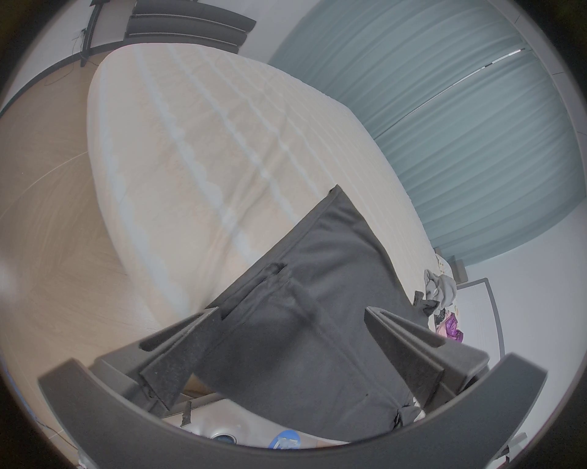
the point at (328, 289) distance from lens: 7.3 in
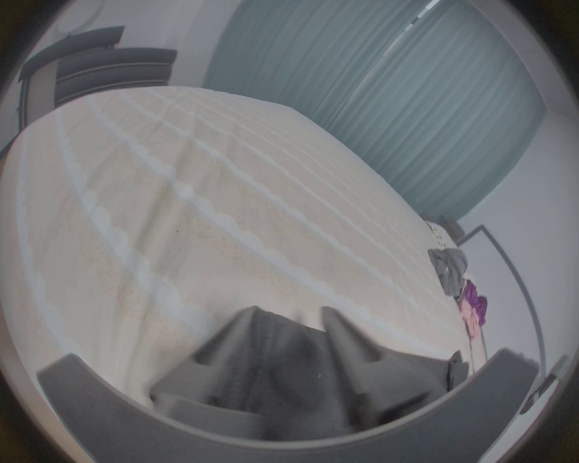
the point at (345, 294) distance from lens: 6.2 in
